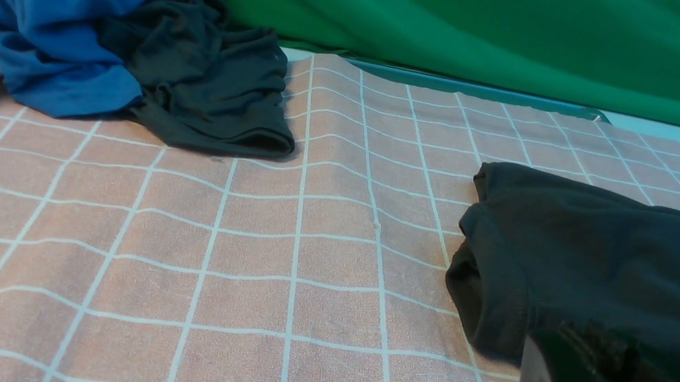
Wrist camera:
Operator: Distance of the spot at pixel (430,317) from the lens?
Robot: 33.3 centimeters or so.
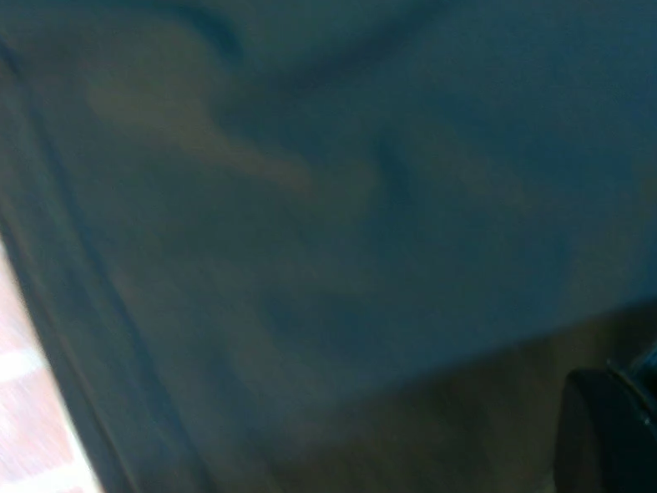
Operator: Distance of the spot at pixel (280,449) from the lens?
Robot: 26.3 centimeters or so.
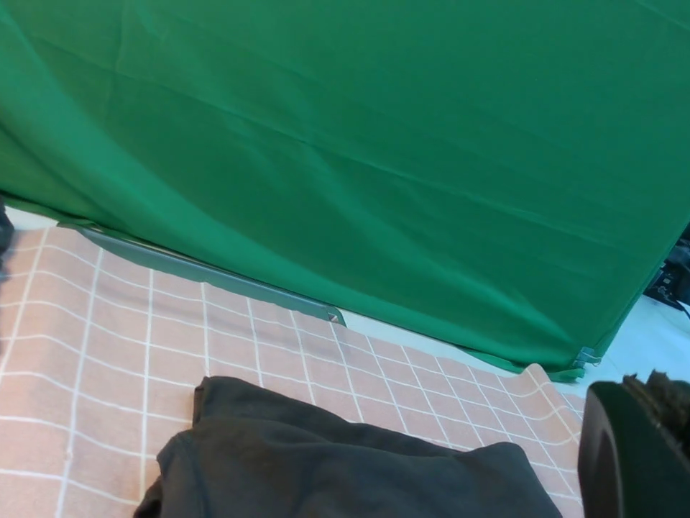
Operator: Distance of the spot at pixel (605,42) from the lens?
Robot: 68.1 centimeters or so.
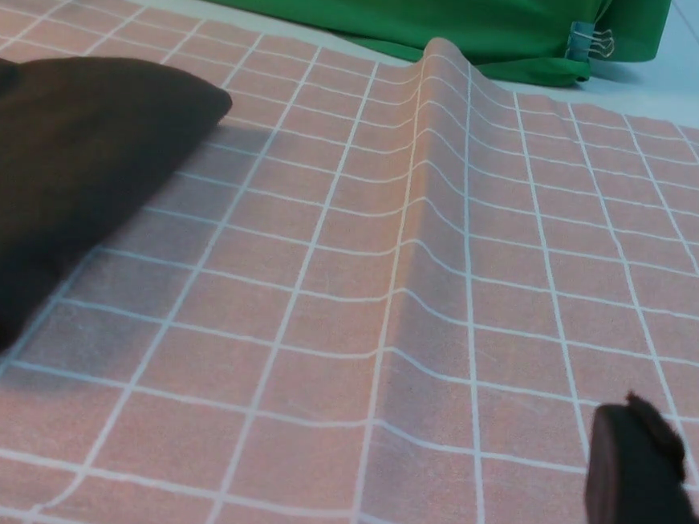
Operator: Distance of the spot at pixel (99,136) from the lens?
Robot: 38.6 centimeters or so.
